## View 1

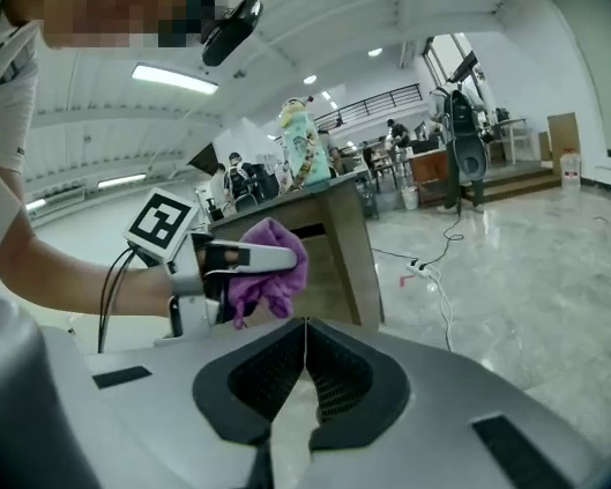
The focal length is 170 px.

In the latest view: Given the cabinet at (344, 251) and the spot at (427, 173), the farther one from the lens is the spot at (427, 173).
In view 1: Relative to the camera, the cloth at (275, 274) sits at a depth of 0.21 meters.
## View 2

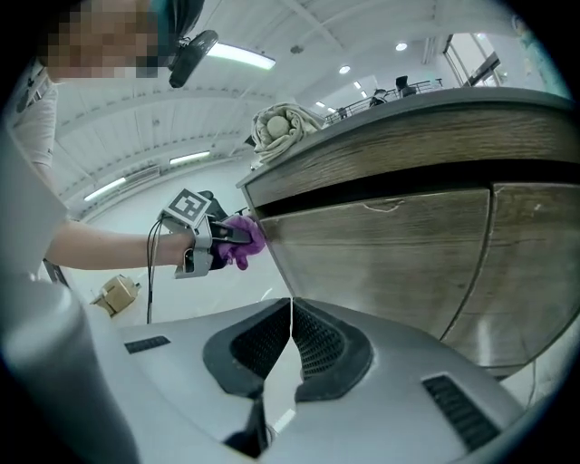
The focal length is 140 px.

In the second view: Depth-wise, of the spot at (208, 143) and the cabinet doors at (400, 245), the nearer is the cabinet doors at (400, 245).
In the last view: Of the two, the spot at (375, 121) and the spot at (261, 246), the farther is the spot at (261, 246).
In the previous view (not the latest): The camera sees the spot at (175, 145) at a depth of 3.07 meters.
